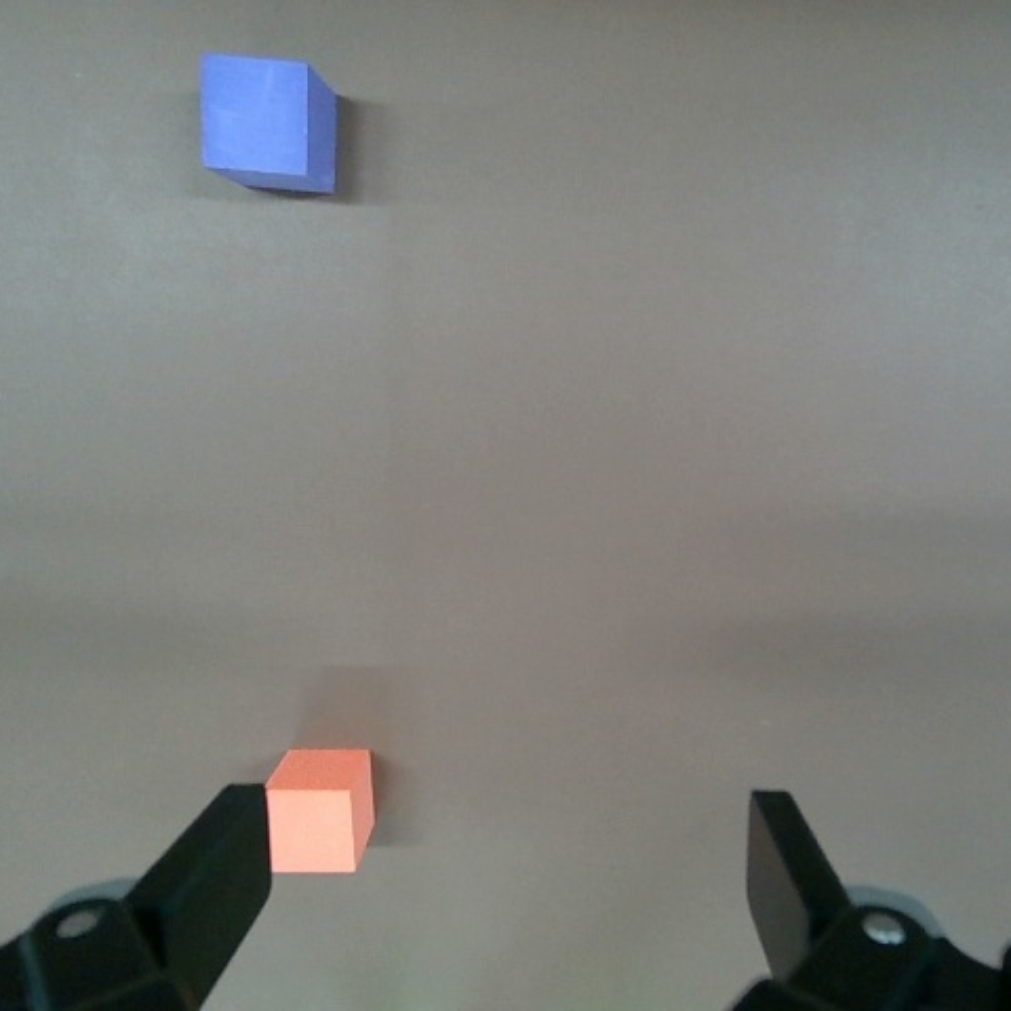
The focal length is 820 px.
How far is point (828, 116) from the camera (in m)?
0.518
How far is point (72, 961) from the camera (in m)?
0.099
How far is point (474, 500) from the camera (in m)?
0.564
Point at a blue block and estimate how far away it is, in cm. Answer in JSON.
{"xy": [266, 110], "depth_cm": 45.4}
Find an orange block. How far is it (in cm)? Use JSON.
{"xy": [319, 790], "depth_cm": 54.8}
